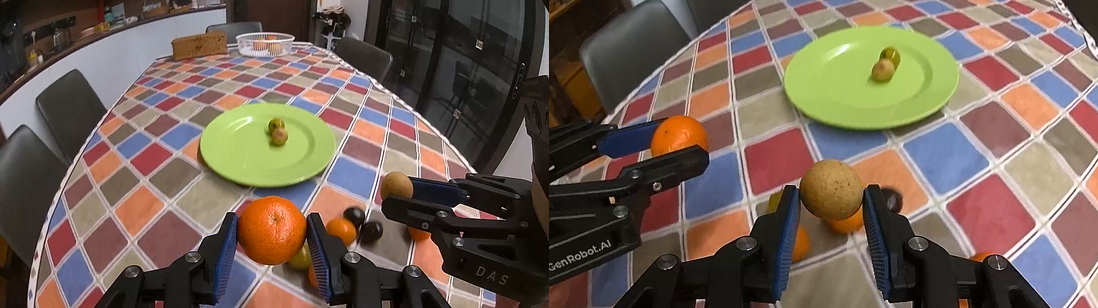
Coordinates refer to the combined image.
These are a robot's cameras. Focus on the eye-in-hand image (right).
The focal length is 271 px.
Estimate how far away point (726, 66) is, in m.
0.430
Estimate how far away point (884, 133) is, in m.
0.274
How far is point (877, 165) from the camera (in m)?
0.248
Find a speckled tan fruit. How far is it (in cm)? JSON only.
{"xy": [831, 196], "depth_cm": 11.1}
